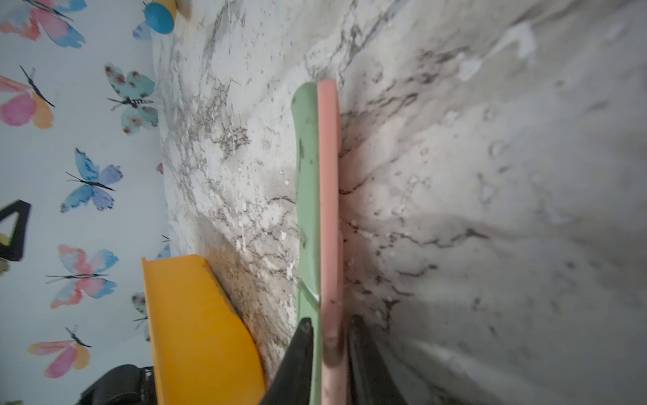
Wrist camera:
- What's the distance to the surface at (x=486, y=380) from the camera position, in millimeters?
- Relative to the camera, the surface at (x=486, y=380) sits at a depth of 63 millimeters.
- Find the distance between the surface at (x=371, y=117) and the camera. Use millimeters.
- Measured from the camera, the surface at (x=371, y=117) is 84 millimeters away.
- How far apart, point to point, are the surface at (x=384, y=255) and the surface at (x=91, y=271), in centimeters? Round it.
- The Euclidean distance from the surface at (x=384, y=255) to the surface at (x=91, y=271) measures 80 centimeters.
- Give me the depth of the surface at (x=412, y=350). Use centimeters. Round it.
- Relative to the camera, the surface at (x=412, y=350) sits at a depth of 8 centimeters.
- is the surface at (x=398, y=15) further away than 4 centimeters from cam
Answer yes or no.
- Yes
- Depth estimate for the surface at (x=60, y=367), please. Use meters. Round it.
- The estimated depth of the surface at (x=60, y=367) from the camera is 0.57 meters.
